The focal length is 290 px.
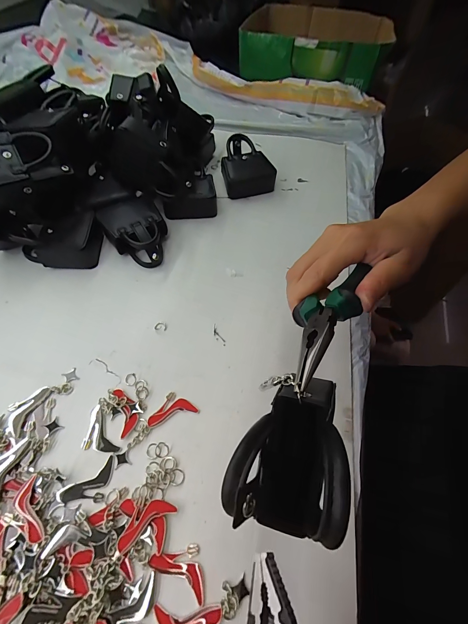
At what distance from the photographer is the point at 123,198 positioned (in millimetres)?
396

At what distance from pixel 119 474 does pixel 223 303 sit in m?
0.198

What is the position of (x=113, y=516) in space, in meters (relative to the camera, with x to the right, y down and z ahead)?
(-0.095, 0.162, 0.228)

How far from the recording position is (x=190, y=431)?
265 millimetres

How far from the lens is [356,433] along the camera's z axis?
266 millimetres

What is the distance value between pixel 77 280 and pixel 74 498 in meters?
0.234

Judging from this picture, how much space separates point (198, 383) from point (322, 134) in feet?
1.723

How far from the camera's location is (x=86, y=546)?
21.5 centimetres

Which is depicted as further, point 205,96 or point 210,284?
point 205,96

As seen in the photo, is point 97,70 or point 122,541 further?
point 97,70

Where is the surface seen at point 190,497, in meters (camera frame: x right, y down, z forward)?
(-0.036, 0.153, 0.238)

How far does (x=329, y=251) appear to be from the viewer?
0.724ft

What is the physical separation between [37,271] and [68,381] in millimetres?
163

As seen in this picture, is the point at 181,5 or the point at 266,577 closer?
the point at 266,577

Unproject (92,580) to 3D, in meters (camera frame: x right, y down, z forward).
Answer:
(-0.100, 0.190, 0.204)

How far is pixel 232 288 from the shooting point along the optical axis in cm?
35.5

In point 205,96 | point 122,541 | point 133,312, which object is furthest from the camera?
point 205,96

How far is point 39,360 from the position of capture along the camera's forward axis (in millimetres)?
303

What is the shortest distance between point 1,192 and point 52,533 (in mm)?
325

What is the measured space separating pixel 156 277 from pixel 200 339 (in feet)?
0.356

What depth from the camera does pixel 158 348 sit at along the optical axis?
0.312 m

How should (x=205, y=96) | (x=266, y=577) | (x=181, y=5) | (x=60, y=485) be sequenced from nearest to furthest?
(x=266, y=577) < (x=60, y=485) < (x=205, y=96) < (x=181, y=5)

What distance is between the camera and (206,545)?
222 millimetres
